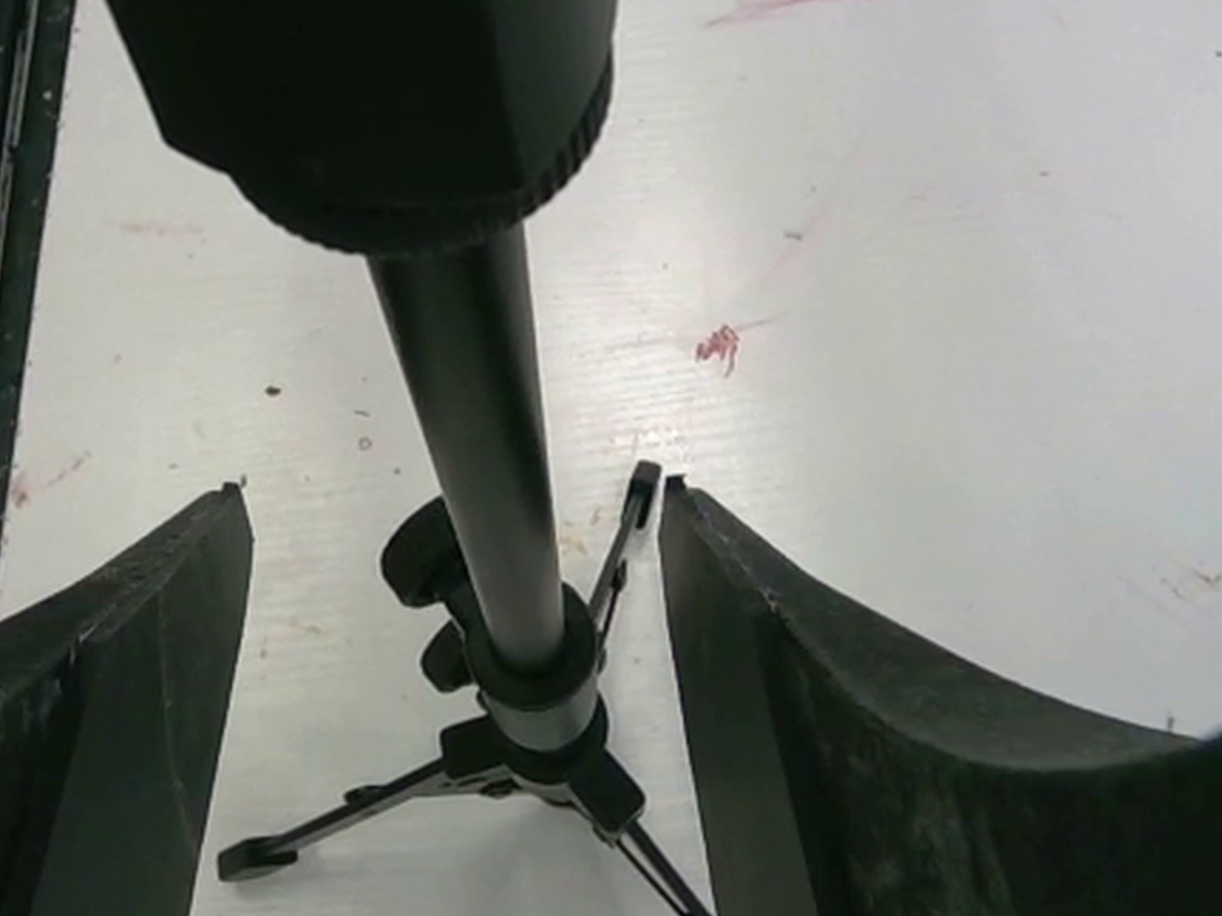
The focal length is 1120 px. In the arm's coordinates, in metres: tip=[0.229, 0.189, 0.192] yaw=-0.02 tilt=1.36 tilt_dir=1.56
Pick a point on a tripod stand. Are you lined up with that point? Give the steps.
Tripod stand: pixel (520, 636)
Where the gripper would land, going straight down: (452, 519)
Gap right in the picture ~ 0.008 m
Gap up in the picture ~ -0.011 m
Picture right, in the arm's axes = (cos(yaw), sin(yaw)) = (cos(-0.02), sin(-0.02)) = (1.000, -0.020)
Picture up, in the arm's axes = (-sin(yaw), cos(yaw)) = (0.020, 1.000)
Move = gap right * picture right + gap up * picture up = 0.008 * (1.000, -0.020) + (-0.011) * (0.020, 1.000) = (0.008, -0.011) m
Goal = tip + move = (0.229, 0.189) + (0.008, -0.011) = (0.237, 0.178) m
Length of the move = sqrt(0.008**2 + (-0.011)**2) = 0.014 m
Lined up (within 0.02 m)? 0.014 < 0.02, so yes
